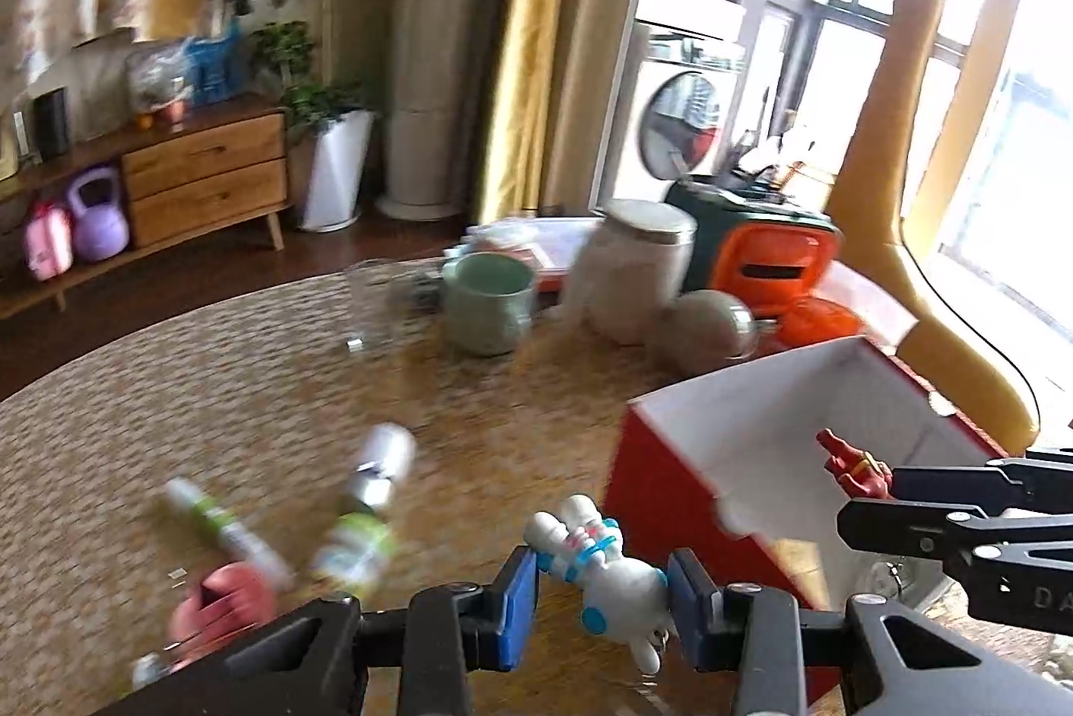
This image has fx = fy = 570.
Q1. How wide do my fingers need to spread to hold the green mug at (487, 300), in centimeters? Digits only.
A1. 8.7

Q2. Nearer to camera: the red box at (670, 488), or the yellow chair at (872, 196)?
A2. red box

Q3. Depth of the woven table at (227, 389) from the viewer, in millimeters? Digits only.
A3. 436

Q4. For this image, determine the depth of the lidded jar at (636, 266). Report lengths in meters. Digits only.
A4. 0.522

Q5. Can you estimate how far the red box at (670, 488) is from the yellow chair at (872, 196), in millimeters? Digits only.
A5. 921

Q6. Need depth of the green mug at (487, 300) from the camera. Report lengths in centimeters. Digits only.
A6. 47.8

